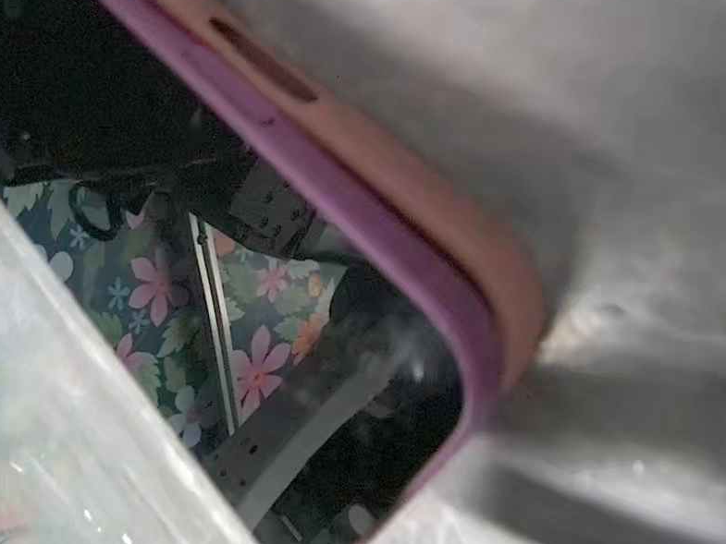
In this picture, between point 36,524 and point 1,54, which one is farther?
point 36,524

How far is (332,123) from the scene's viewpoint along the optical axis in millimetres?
83

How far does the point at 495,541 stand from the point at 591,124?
64 millimetres

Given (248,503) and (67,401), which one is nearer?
(248,503)

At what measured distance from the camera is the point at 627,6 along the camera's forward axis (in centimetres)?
6.7

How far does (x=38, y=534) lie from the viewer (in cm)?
27.4

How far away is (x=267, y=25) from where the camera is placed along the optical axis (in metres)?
0.091

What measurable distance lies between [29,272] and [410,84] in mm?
144

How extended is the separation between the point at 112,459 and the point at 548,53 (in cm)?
17.1

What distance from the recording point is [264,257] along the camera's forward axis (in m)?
0.090

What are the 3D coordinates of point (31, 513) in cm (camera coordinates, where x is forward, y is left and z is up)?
(27.1, 15.8, -10.9)

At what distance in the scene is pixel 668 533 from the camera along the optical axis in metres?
0.087

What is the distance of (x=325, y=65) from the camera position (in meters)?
0.089

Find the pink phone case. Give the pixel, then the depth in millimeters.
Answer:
(338,133), 82 millimeters

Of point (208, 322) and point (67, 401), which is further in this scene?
point (67, 401)

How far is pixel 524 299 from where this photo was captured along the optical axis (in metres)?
0.080

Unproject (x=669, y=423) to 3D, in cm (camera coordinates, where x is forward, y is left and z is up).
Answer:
(8.1, -3.5, -1.7)

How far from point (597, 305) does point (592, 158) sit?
0.67 inches
